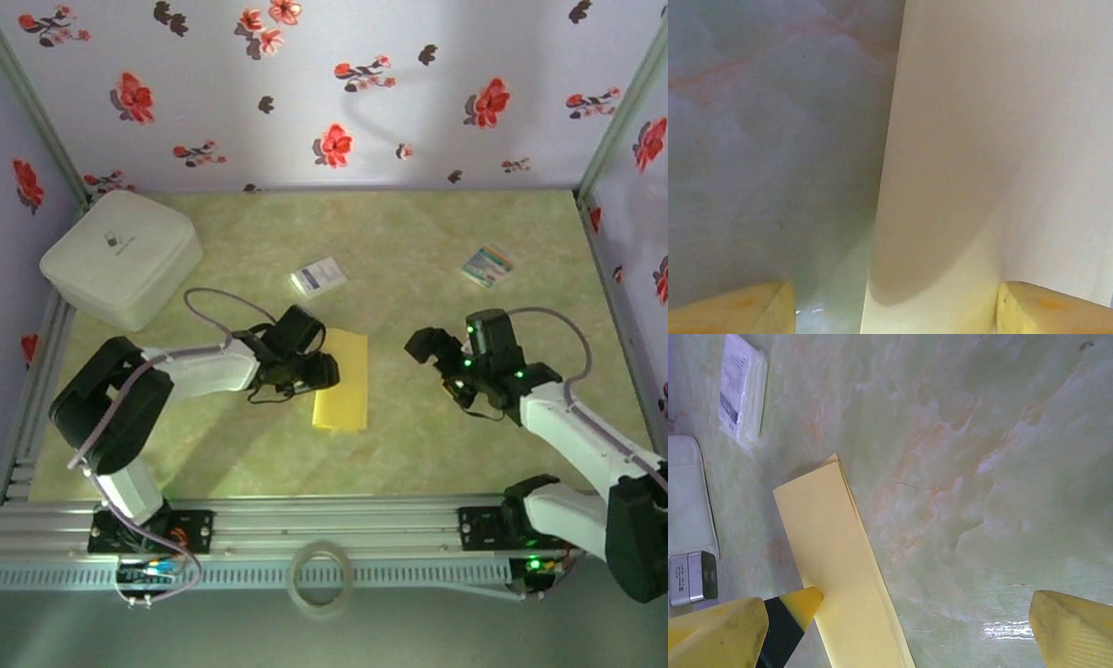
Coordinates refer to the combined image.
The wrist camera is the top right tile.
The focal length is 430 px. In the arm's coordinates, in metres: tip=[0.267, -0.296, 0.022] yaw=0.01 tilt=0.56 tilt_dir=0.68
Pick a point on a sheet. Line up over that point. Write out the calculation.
Sheet: pixel (1032, 76)
Where the gripper would land: (882, 263)
Error right in the picture ≈ 0.039 m
Error up in the picture ≈ 0.044 m
Picture right, in the arm's axes = (cos(yaw), sin(yaw)) = (cos(0.01), sin(0.01)) = (1.000, 0.010)
Picture up, in the arm's axes = (-sin(yaw), cos(yaw)) = (-0.010, 1.000)
Move = error right × picture right + error up × picture up = 0.039 × (1.000, 0.010) + 0.044 × (-0.010, 1.000) = (0.039, 0.044) m
New position = tip + move = (0.267, -0.296) + (0.039, 0.044) = (0.306, -0.252) m
Length of the move = √(0.039² + 0.044²) = 0.059 m
Lined up before the move (within 0.02 m)? 0.059 ≥ 0.02, so no
